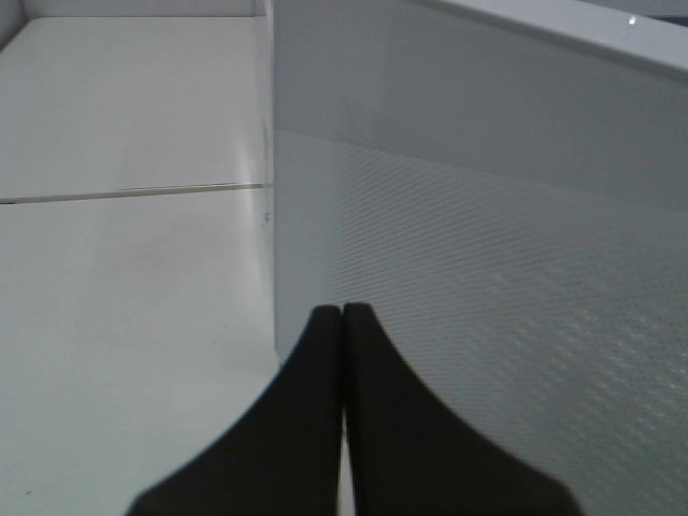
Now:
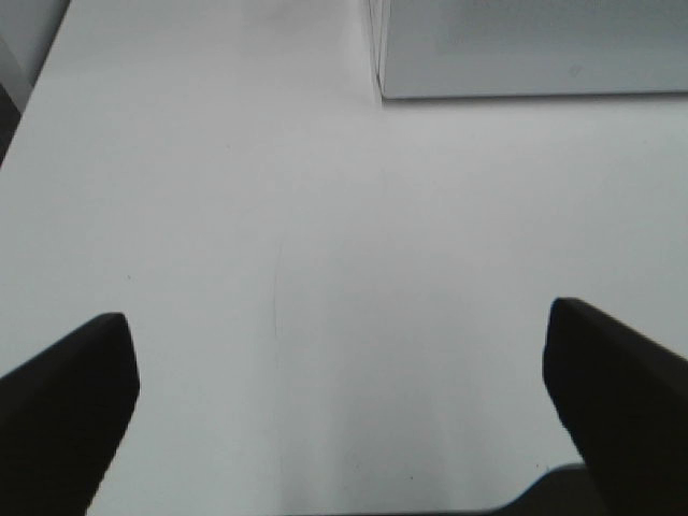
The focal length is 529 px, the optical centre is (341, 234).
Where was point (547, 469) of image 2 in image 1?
out of view
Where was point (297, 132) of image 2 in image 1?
[155, 439]
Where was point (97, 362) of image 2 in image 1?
on the gripper
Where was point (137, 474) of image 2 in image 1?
out of view
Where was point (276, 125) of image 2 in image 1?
[121, 428]
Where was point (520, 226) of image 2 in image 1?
out of view
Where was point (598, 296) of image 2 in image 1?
out of view
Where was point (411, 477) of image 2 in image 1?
out of view
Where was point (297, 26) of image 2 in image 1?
[167, 259]
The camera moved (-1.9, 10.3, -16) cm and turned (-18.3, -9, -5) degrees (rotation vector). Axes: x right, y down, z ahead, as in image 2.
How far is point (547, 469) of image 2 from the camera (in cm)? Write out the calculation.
Match in image 1: out of view, so can't triangulate
Depth ≈ 33.6 cm
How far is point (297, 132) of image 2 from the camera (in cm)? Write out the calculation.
Match in image 1: (155, 439)
Lens distortion: small
Corrected for the turn = (155, 439) rotated by (18.3, 9, 5) degrees = (245, 245)
Shift in y = 245 - 132 = 113 px
Pixels from centre = 245 - 234 = 11 px
Depth = (focal length × move down - pixels from centre × move ahead) / shift = (529 × 10.3 - 11 × (-16)) / 113 = (5448.7 - (-176)) / 113 = 5624.7 / 113 = 49.8 cm
